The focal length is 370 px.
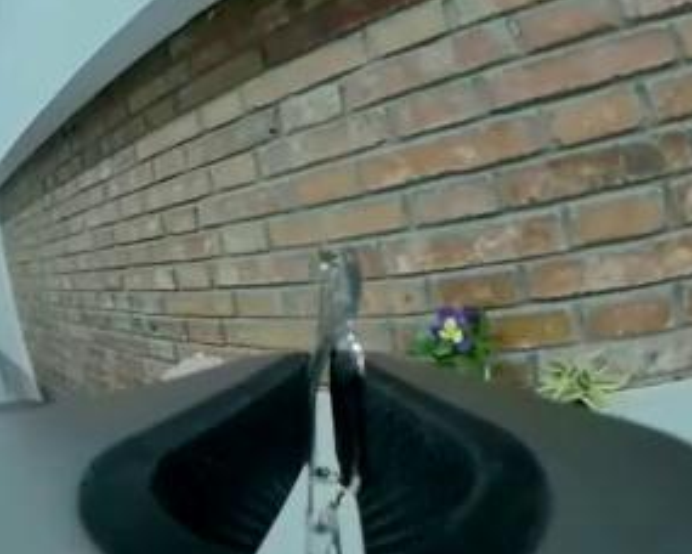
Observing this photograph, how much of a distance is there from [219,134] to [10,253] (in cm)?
171.8

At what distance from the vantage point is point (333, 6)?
17.12 inches

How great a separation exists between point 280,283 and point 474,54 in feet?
1.49

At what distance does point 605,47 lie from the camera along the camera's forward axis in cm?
31.5

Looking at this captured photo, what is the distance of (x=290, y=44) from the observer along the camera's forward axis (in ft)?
1.59

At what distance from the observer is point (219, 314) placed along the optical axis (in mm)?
715

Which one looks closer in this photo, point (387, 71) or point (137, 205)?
point (387, 71)

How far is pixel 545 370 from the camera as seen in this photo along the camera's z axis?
462mm

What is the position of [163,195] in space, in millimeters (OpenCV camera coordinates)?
(-391, -160, 715)

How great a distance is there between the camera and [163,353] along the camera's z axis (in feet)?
2.82

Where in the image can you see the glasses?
(329, 304)

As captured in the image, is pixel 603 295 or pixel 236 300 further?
pixel 236 300

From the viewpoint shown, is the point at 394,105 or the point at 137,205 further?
the point at 137,205

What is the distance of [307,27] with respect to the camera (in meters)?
0.46

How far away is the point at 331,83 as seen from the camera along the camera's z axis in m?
0.48

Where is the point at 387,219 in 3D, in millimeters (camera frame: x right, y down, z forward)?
(57, -77, 499)

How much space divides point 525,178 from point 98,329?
1.20 metres

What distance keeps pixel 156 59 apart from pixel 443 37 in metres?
0.61
